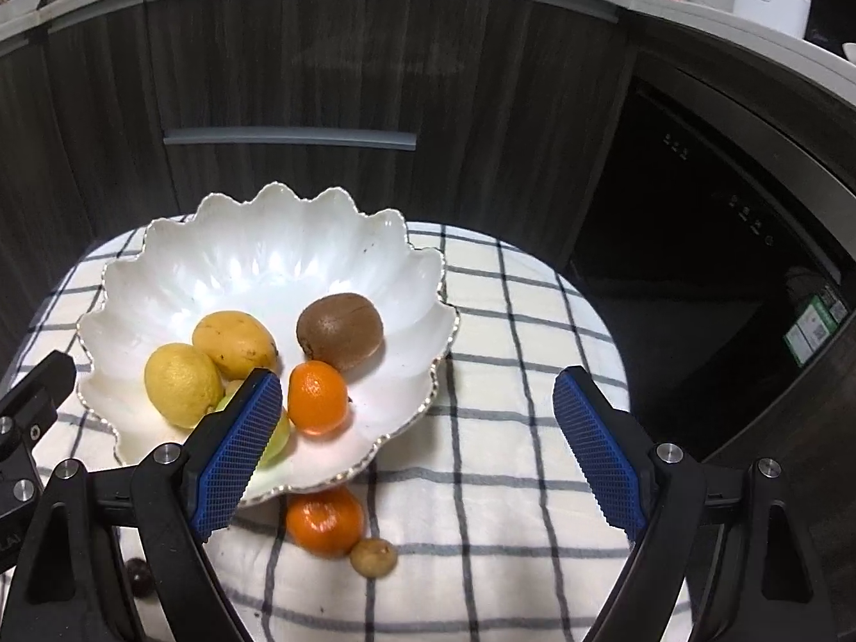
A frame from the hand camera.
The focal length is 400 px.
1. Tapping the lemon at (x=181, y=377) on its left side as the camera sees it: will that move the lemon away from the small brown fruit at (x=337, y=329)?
No
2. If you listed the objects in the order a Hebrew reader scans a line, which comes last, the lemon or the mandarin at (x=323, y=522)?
The lemon
